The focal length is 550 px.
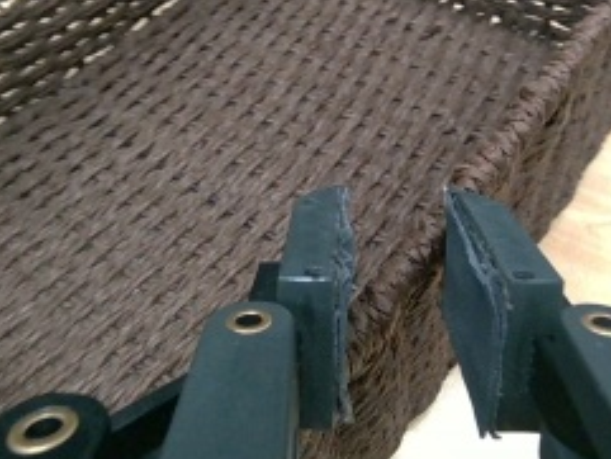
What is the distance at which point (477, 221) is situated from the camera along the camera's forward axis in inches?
3.48

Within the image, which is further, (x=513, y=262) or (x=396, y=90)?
(x=396, y=90)

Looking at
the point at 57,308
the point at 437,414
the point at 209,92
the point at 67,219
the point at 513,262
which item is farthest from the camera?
the point at 209,92

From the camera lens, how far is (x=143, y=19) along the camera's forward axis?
1.055 feet

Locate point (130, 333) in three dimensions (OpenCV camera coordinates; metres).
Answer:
(-0.068, 0.040, 0.224)

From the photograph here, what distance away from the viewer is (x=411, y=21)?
0.963 ft

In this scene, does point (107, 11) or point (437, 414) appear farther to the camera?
point (107, 11)

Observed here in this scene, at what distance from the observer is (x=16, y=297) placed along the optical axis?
0.789 ft

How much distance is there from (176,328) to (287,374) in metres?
0.169

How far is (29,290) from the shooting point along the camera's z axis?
0.793 ft

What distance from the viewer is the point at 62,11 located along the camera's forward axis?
0.288m

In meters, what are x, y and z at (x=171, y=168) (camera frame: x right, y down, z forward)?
(-0.063, -0.029, 0.268)

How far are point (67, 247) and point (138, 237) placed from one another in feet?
0.104

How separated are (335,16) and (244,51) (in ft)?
0.183

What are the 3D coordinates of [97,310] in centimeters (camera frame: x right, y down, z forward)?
(-8.3, 3.3, 23.2)

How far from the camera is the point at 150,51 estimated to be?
0.310 metres

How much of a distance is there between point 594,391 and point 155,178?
235mm

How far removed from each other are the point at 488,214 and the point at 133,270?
18.3cm

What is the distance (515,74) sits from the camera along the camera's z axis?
10.22 inches

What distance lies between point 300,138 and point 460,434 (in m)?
0.148

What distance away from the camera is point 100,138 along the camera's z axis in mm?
283

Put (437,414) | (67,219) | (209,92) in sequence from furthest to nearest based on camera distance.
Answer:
(209,92) → (67,219) → (437,414)

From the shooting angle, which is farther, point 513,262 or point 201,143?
point 201,143
